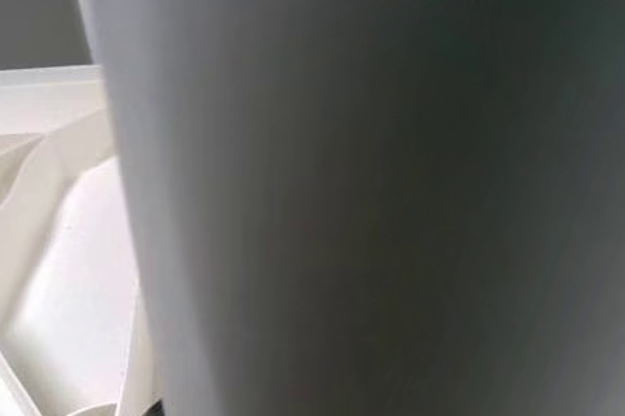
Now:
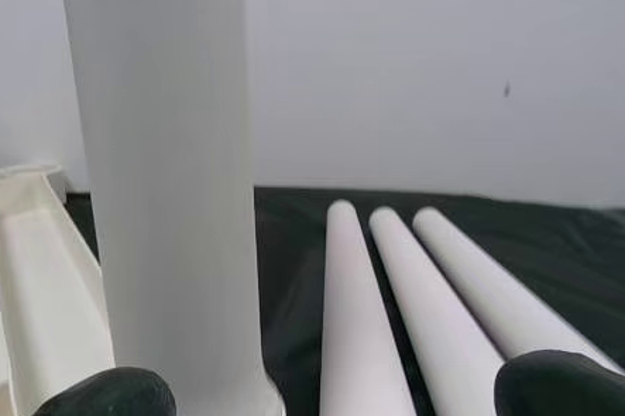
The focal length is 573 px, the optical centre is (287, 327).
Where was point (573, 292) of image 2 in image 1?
out of view
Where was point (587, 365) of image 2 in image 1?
on the gripper
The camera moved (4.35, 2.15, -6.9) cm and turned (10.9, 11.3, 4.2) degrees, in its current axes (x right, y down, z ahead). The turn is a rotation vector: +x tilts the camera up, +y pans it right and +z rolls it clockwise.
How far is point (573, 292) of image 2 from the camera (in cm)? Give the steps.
Same point in image 1: out of view, so can't triangulate
Depth by eye ≈ 41.7 cm
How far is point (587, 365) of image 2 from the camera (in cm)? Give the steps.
Same point in image 1: it moves with the camera, so can't triangulate
Depth by eye ≈ 8.5 cm
